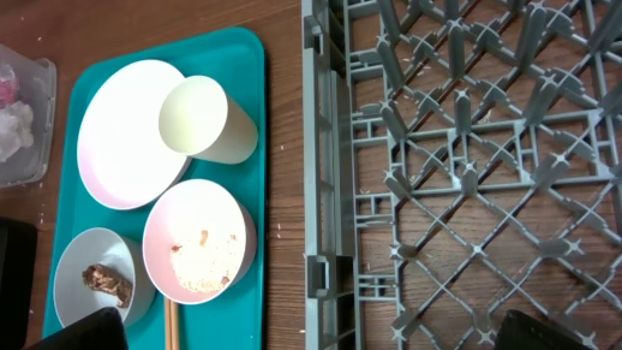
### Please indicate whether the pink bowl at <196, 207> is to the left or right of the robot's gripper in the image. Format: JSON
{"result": "left"}

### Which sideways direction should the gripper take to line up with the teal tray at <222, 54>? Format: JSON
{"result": "left"}

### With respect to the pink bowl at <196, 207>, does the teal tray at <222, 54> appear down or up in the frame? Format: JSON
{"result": "up"}

